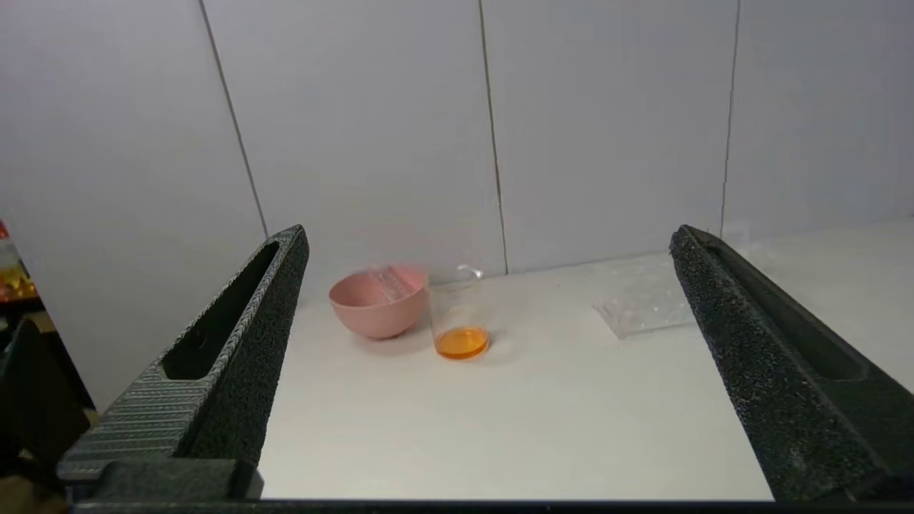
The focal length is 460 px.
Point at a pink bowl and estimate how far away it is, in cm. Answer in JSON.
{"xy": [379, 318], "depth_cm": 63.8}
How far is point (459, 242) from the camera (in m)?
0.82
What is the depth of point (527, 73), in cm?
71.4
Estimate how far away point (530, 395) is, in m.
0.52
